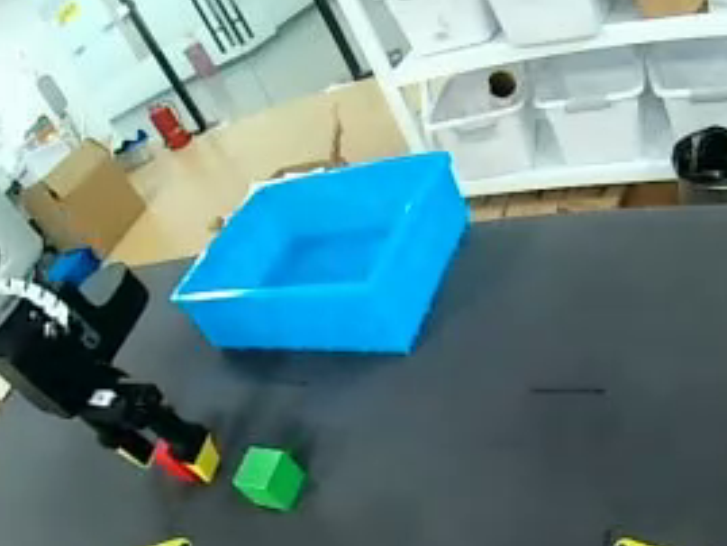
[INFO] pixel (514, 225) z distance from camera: 0.47 m
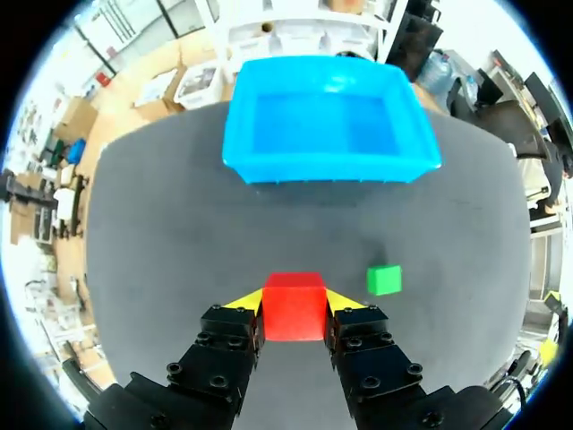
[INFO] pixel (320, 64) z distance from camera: 0.19 m
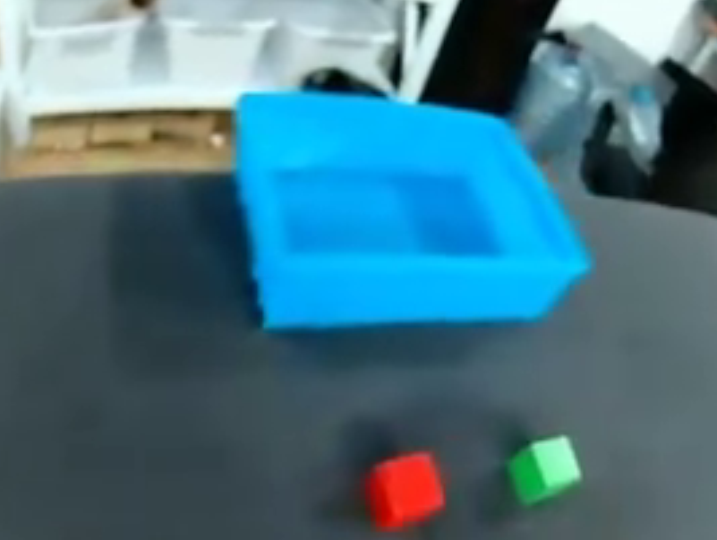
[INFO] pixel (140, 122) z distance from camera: 1.47 m
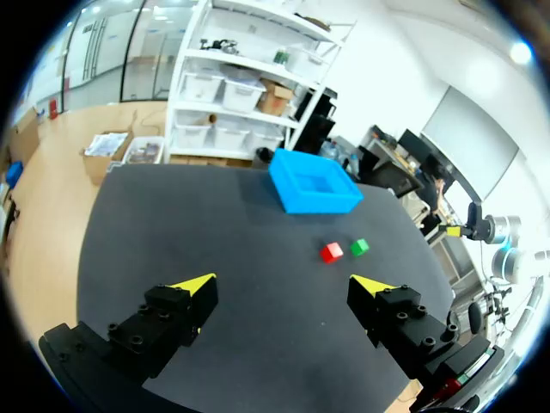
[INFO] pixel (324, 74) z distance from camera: 1.15 m
